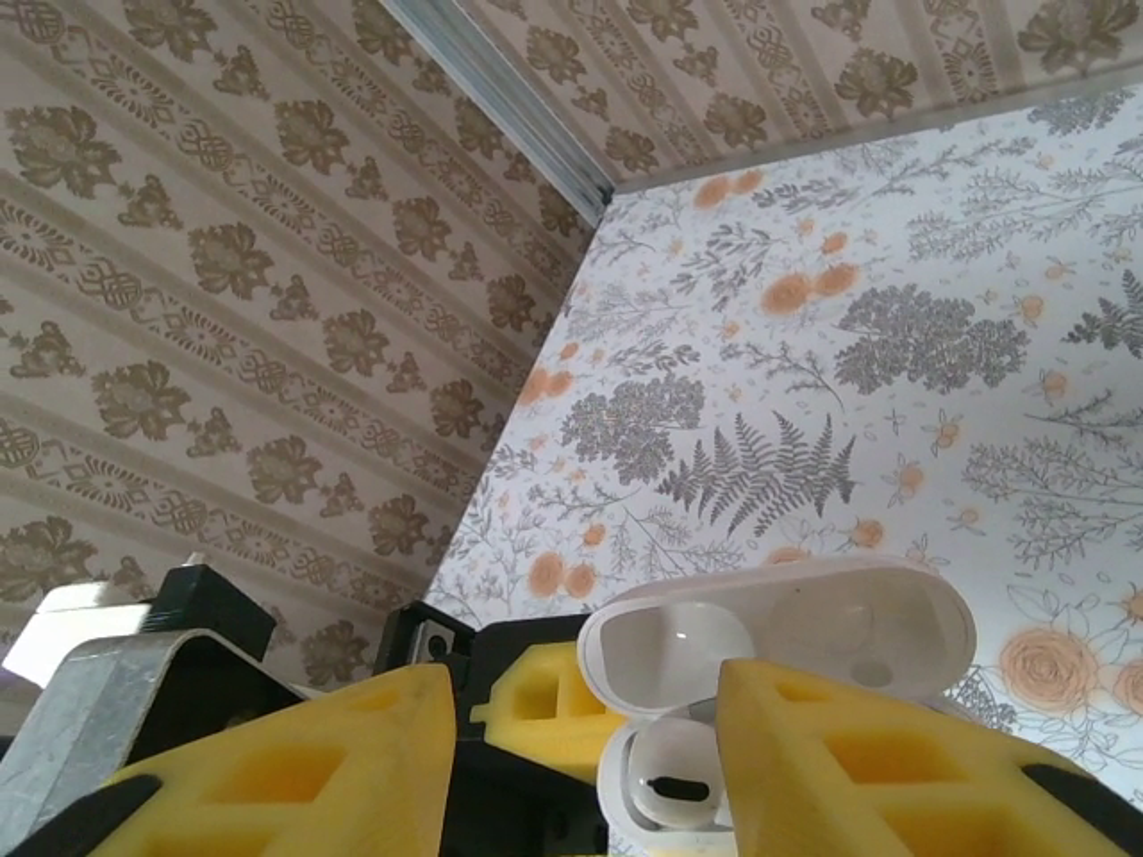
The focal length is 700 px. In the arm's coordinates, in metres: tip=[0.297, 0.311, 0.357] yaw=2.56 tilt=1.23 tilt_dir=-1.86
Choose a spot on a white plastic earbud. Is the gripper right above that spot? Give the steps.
White plastic earbud: at (675, 790)
Going straight down, the gripper lands at: (692, 737)
Offset right in the image ≈ -0.005 m
Offset up in the image ≈ -0.007 m
Image right, in the arm's axes = (cos(yaw), sin(yaw)) = (cos(2.56), sin(2.56)) = (-0.836, 0.549)
Image up, in the arm's axes = (-sin(yaw), cos(yaw)) = (-0.549, -0.836)
Move = offset right * image right + offset up * image up = -0.005 * (-0.836, 0.549) + (-0.007) * (-0.549, -0.836) = (0.008, 0.003) m
Target = tip + move = (0.297, 0.311) + (0.008, 0.003) = (0.305, 0.314) m
Distance to move = sqrt(0.008^2 + 0.003^2) = 0.009 m
Lined up (within 0.02 m)? 0.009 < 0.02, so yes
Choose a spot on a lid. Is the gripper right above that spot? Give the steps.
Lid: at (876, 624)
Going straight down, the gripper lands at: (692, 737)
Offset right in the image ≈ 0.033 m
Offset up in the image ≈ 0.010 m
Image right, in the arm's axes = (cos(yaw), sin(yaw)) = (cos(2.56), sin(2.56)) = (-0.836, 0.549)
Image up, in the arm's axes = (-sin(yaw), cos(yaw)) = (-0.549, -0.836)
Move = offset right * image right + offset up * image up = 0.033 * (-0.836, 0.549) + 0.010 * (-0.549, -0.836) = (-0.033, 0.010) m
Target = tip + move = (0.297, 0.311) + (-0.033, 0.010) = (0.264, 0.321) m
Distance to move = sqrt((-0.033)^2 + 0.010^2) = 0.034 m
Lined up (within 0.02 m)? 0.034 >= 0.02, so no
